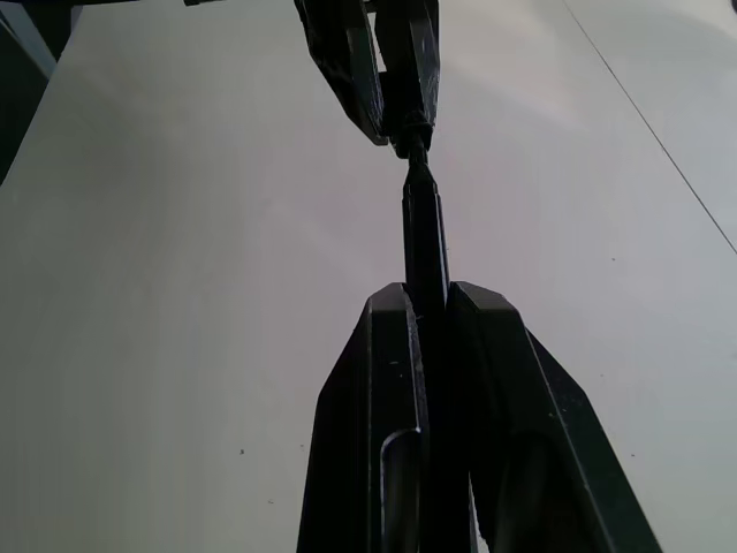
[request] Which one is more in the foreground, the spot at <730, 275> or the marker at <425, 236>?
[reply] The marker at <425, 236>.
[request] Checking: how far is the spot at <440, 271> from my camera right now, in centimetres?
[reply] 9.5 cm.
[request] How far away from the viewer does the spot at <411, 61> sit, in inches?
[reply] 4.5 in.
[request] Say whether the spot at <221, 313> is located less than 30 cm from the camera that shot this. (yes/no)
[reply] Yes.
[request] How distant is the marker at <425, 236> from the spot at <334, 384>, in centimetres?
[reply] 4.4 cm.
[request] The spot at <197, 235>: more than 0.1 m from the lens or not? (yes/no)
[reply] Yes.
